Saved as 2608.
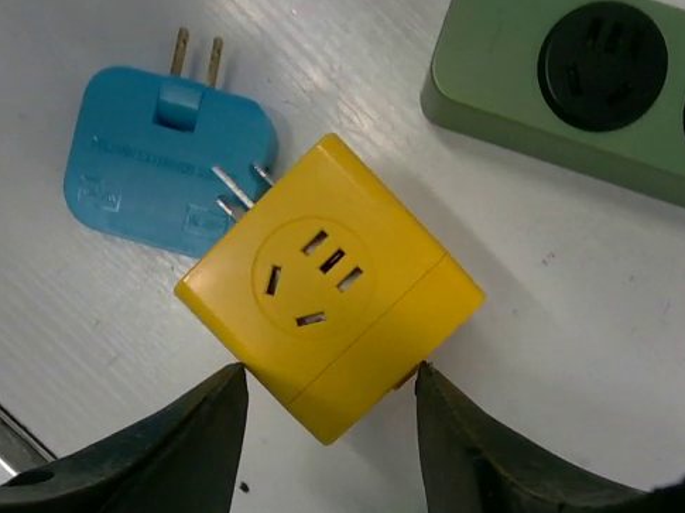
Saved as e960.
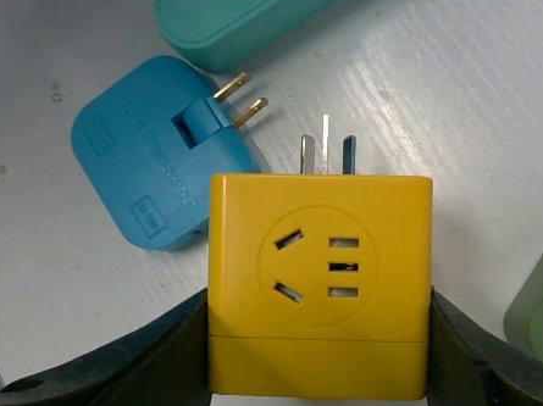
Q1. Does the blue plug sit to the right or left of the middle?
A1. Left.

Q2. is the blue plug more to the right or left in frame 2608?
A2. Left.

